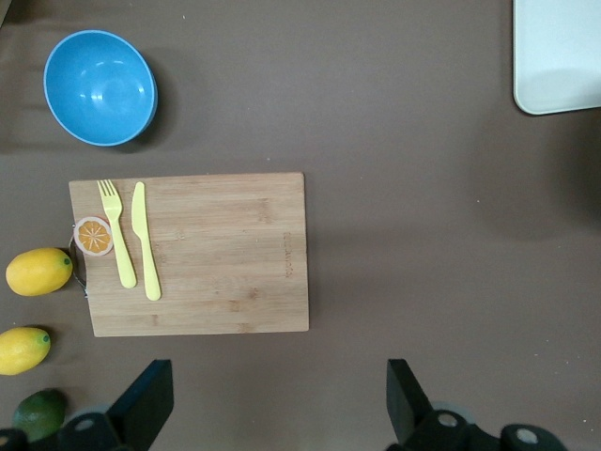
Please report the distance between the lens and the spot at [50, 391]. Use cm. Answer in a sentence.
The distance from the camera to the spot at [50, 391] is 58.3 cm.
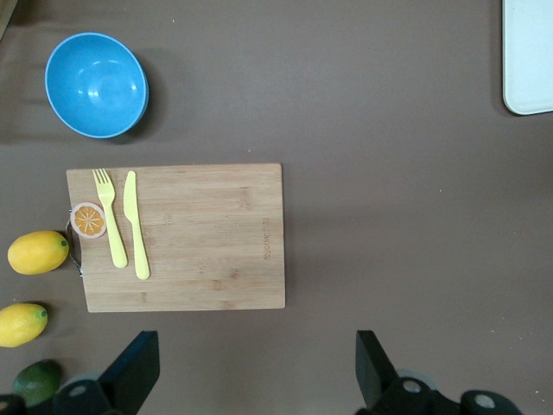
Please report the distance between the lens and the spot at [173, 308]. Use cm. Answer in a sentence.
The distance from the camera to the spot at [173, 308] is 55.8 cm.
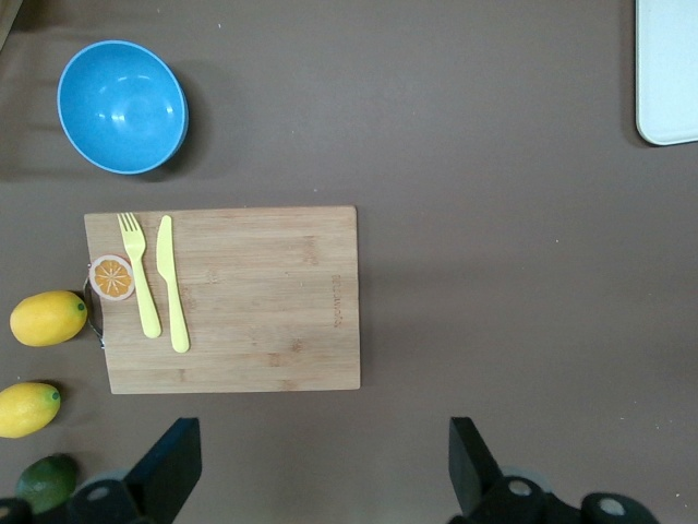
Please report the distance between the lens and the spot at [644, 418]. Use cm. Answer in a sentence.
The distance from the camera to the spot at [644, 418] is 58.0 cm.
